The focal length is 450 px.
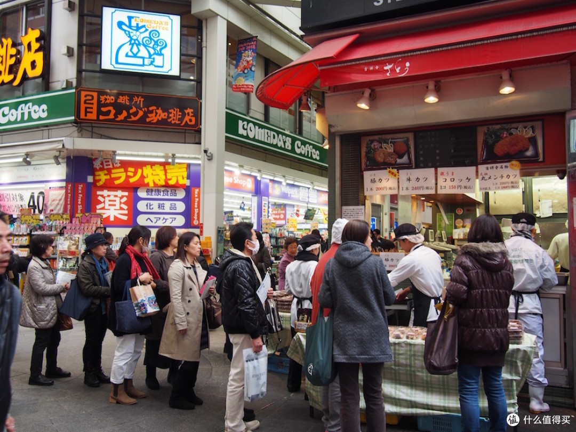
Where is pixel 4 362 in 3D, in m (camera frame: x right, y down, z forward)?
(-1.34, 0.69, 2.13)

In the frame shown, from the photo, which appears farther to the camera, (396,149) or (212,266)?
(396,149)

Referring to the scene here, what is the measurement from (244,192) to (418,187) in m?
8.68

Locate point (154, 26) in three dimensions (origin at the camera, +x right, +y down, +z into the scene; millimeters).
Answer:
(-3713, -5254, 12516)

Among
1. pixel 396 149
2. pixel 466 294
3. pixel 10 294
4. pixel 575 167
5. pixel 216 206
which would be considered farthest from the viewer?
pixel 216 206

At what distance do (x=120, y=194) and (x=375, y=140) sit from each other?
342 inches

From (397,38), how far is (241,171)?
357 inches

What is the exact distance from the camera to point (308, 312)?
534 cm

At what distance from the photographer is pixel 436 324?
149 inches

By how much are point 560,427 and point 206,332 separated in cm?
383

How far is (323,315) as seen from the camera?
3.77 metres

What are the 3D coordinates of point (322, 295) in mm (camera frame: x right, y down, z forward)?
(285, 646, 3676)

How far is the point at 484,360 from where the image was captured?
3.60 meters

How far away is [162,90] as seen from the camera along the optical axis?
43.1 feet

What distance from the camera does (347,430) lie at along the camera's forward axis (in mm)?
3625

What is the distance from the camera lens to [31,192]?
45.1 feet

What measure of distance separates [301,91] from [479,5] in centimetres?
261

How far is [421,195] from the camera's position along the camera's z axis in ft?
24.3

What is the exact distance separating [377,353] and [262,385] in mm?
1260

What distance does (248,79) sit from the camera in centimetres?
1346

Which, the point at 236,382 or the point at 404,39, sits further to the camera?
the point at 404,39

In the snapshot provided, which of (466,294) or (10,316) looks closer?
(10,316)

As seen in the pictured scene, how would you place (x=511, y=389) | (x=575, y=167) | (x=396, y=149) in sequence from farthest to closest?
(x=396, y=149)
(x=575, y=167)
(x=511, y=389)
